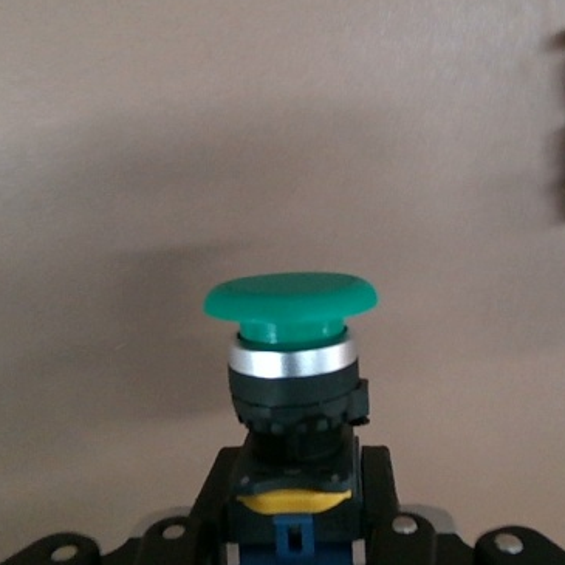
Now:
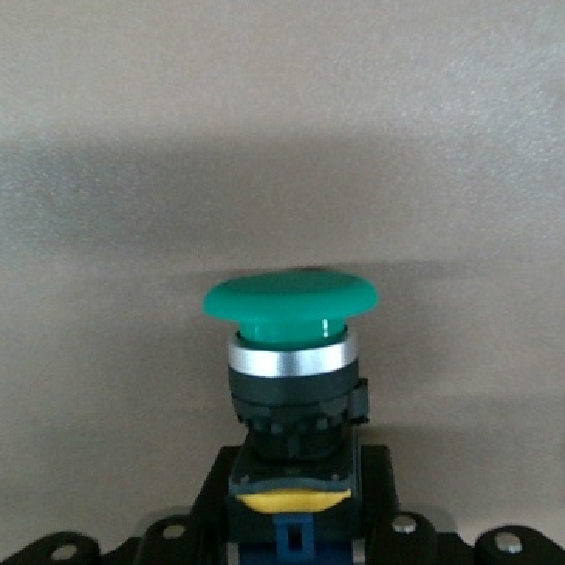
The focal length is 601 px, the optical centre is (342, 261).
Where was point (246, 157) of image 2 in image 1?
[315, 18]
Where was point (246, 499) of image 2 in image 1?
moved
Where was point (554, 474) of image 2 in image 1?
[535, 209]
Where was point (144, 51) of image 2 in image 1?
out of view
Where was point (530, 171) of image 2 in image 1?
[498, 4]
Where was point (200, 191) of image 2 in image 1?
[287, 45]
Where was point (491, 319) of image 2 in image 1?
[483, 108]
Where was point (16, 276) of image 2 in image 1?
[171, 120]
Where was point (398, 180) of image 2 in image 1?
[414, 21]
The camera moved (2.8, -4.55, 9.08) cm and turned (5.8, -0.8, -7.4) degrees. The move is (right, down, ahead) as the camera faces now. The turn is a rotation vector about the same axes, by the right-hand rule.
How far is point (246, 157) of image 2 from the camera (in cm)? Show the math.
In image 1: (315, 18)
Lens distortion: small
Without the rotation = (315, 18) rotated by (-5.8, 0.8, 7.4) degrees = (351, 85)
Parallax in x = 351 − 246 = 105 px
Pixels from centre = 351 − 342 = 9 px
Depth = (focal length × move right − pixels from centre × move ahead) ÷ parallax = (601 × 2.8 − 9 × 9.08) ÷ 105 = (1682.8 − 81.72) ÷ 105 = 1601.08 ÷ 105 = 15.2 cm
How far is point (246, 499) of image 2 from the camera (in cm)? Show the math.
In image 1: it moved, so can't triangulate
Estimated depth ≈ 12.9 cm
